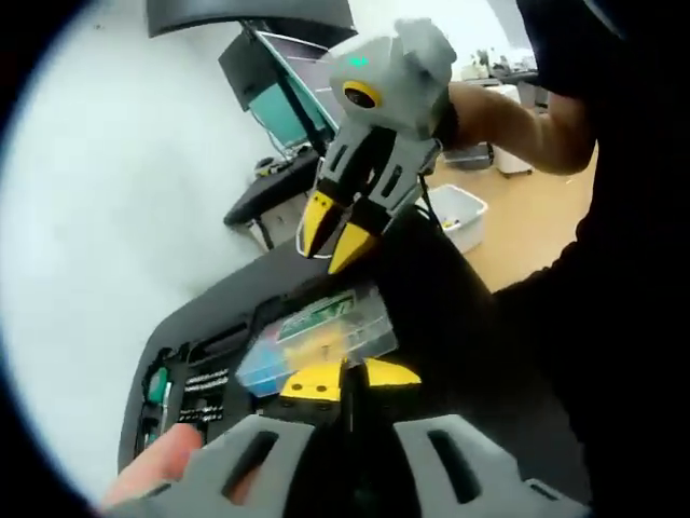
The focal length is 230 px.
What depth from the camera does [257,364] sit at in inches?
5.62

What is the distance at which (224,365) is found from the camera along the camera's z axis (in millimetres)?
177

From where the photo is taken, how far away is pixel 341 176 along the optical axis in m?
0.191

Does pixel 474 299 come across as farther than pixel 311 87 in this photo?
No

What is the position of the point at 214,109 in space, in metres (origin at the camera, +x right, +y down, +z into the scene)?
(-0.925, -1.014, 1.102)

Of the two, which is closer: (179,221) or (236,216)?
(179,221)

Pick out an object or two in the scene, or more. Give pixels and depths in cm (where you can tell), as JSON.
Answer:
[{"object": "open black toolbox", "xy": [216, 324]}, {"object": "monitor", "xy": [281, 93], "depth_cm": 62.6}, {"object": "white bin", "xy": [453, 210], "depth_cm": 124.2}, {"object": "clear plastic screw box", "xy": [323, 332]}, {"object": "forearm", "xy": [507, 113]}]

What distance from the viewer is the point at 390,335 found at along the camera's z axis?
0.410 ft

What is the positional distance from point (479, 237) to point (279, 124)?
106.9cm

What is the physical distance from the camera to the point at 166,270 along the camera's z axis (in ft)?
1.916

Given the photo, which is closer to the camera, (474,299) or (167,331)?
(474,299)

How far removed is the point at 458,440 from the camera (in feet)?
0.141

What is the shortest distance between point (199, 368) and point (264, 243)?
110.1 centimetres

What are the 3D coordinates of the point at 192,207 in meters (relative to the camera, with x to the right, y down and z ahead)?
(-0.683, -0.222, 0.803)

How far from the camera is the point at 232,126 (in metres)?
1.294

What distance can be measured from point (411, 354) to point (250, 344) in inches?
5.33

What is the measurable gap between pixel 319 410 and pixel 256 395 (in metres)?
0.104

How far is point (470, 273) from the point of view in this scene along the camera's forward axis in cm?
17.3
